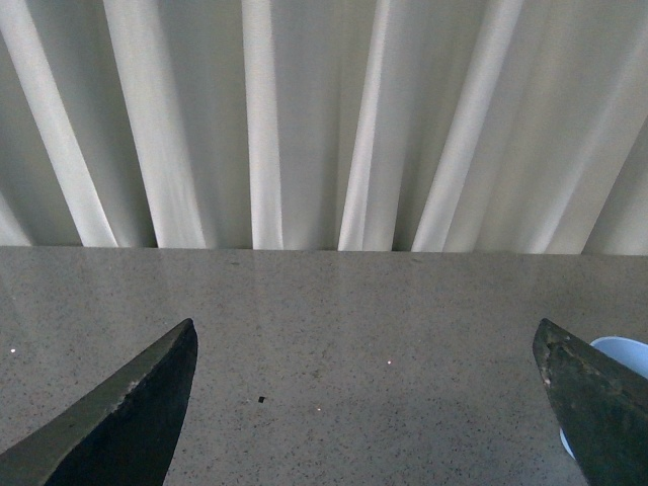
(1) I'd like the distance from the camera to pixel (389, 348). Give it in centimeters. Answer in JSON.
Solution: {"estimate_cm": 46.1}
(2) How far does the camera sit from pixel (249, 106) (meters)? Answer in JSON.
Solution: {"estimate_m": 0.504}
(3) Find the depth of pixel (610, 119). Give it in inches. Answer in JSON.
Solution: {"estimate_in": 20.1}
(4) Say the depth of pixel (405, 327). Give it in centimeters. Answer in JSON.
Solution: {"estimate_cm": 49.1}
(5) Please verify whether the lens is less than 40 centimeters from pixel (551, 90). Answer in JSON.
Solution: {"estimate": false}
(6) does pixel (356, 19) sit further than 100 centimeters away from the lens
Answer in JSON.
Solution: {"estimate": false}
